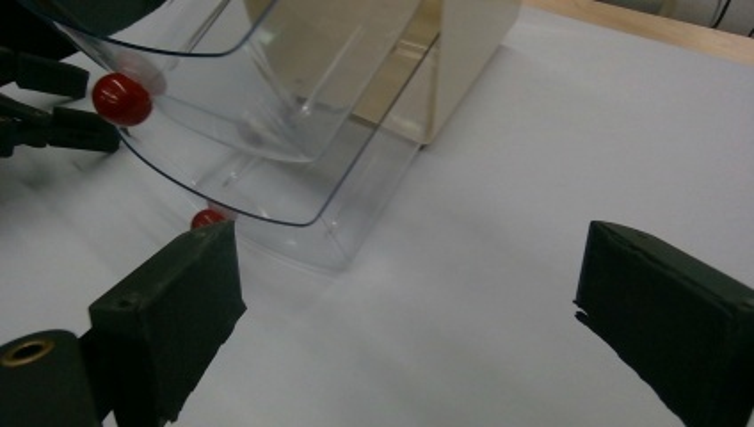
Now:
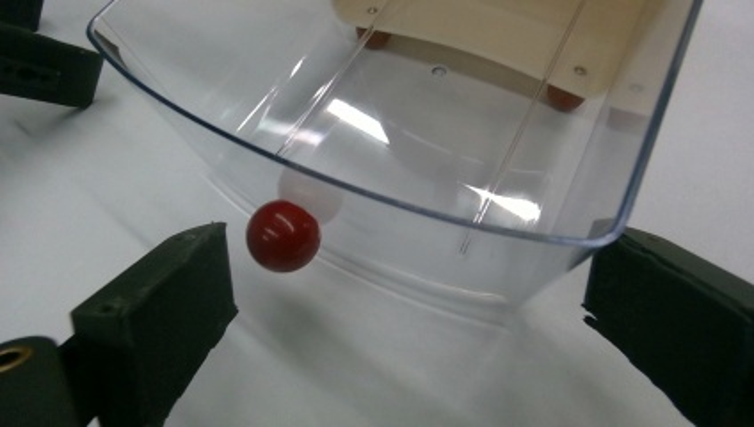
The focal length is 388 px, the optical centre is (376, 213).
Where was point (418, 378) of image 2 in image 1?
[285, 304]
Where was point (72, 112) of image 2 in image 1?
[105, 156]
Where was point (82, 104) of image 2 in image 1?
[110, 150]
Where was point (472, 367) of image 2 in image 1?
[314, 299]
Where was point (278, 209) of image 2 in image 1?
[205, 214]
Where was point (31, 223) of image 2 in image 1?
[83, 223]
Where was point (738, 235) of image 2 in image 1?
[494, 228]
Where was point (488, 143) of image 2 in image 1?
[359, 171]
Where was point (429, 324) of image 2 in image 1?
[297, 277]
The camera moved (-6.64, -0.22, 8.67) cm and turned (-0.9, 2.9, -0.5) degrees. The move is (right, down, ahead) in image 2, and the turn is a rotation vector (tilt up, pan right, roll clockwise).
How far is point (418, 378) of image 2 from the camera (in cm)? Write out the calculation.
In image 1: (285, 304)
Lens distortion: small
With the camera's turn undone = (285, 304) rotated by (0.9, -2.9, 0.5) degrees = (264, 298)
Parallax in x = 264 - 418 = -154 px
Pixels from centre = 264 - 376 = -112 px
Depth = (focal length * move right - pixels from centre * move ahead) / parallax = (388 * (-6.64) - (-112) * 8.67) / (-154) = (-2576.32 - (-971.04)) / (-154) = -1605.28 / (-154) = 10.4 cm
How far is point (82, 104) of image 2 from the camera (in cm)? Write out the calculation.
In image 1: (110, 150)
Lens distortion: small
With the camera's turn undone = (110, 150) rotated by (0.9, -2.9, 0.5) degrees = (80, 139)
Parallax in y = 139 - 104 = 35 px
Pixels from centre = 139 - 213 = -74 px
Depth = (focal length * move down - pixels from centre * move ahead) / parallax = (388 * (-0.22) - (-74) * 8.67) / 35 = (-85.36 - (-641.58)) / 35 = 556.22 / 35 = 15.9 cm
